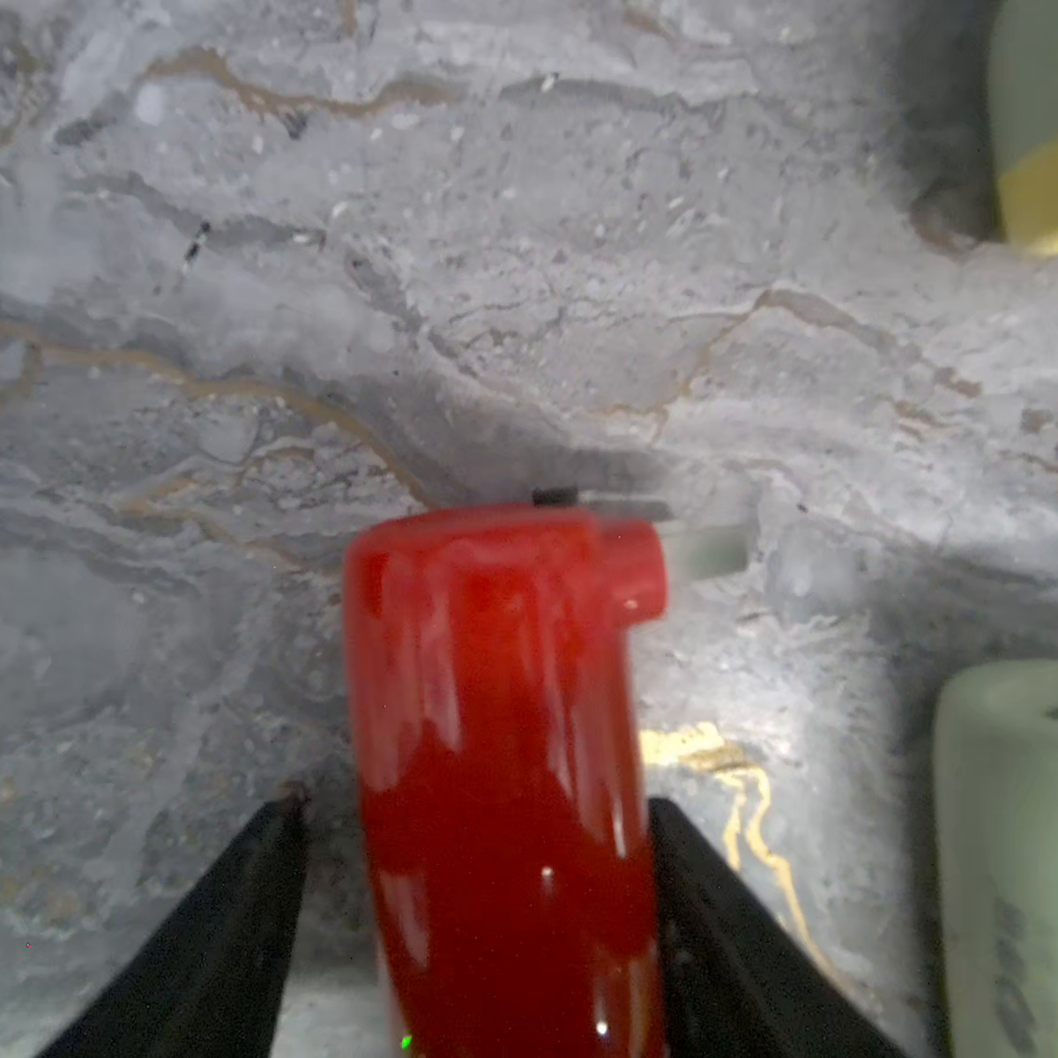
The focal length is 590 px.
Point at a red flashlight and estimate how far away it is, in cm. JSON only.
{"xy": [488, 697], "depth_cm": 6.6}
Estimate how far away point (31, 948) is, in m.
0.098
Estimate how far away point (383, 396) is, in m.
0.092
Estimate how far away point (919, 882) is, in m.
0.103
